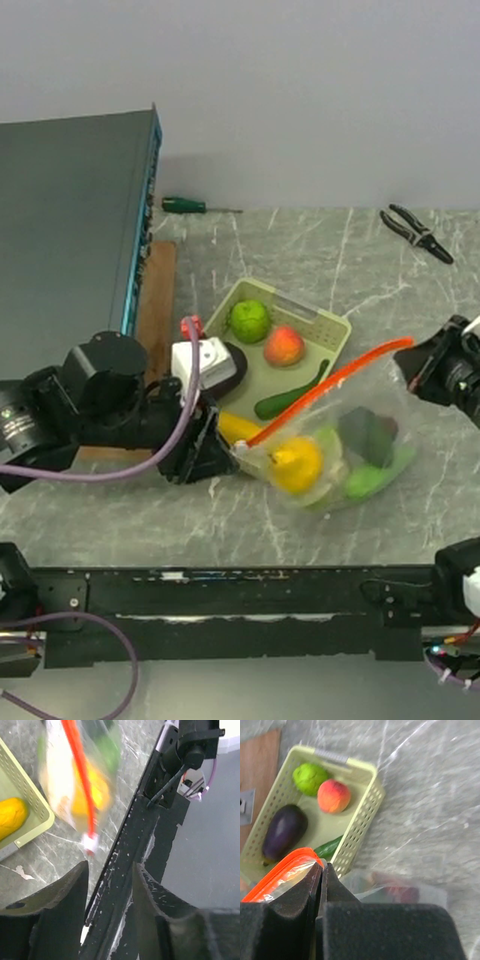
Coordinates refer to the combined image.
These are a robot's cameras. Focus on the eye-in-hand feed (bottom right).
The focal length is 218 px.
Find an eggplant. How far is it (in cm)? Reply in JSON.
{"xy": [284, 831], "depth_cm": 43.2}
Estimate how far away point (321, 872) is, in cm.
12.2
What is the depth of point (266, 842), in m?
0.451
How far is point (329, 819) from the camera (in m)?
0.459
